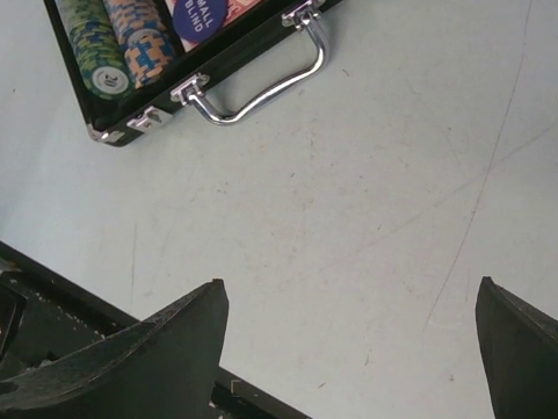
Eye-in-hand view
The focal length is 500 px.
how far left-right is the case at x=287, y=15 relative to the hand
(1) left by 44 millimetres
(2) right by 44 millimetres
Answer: 1
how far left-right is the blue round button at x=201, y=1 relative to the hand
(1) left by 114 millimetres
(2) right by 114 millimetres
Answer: 1
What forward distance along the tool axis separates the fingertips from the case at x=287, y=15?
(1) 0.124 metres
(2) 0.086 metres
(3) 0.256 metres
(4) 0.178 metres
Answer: 3
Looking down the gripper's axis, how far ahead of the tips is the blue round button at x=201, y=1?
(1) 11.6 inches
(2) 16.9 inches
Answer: 1
